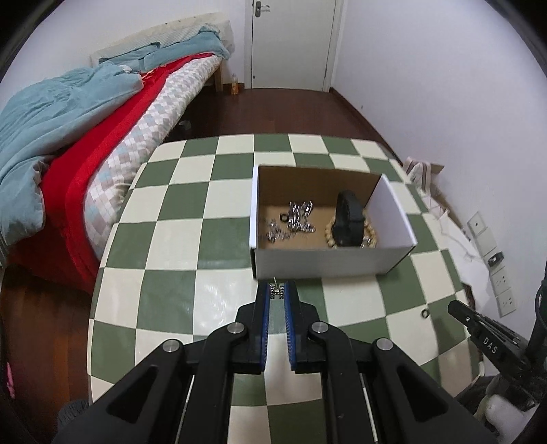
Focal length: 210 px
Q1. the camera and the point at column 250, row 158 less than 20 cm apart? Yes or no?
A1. No.

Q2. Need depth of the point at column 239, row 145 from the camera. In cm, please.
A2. 40.3 cm.

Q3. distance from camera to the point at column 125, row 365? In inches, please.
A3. 6.3 in.

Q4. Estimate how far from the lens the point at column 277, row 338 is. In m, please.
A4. 0.204 m.

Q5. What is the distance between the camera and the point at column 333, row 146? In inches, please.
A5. 16.8 in.

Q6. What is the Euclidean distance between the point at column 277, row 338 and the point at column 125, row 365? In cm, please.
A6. 19.0 cm.

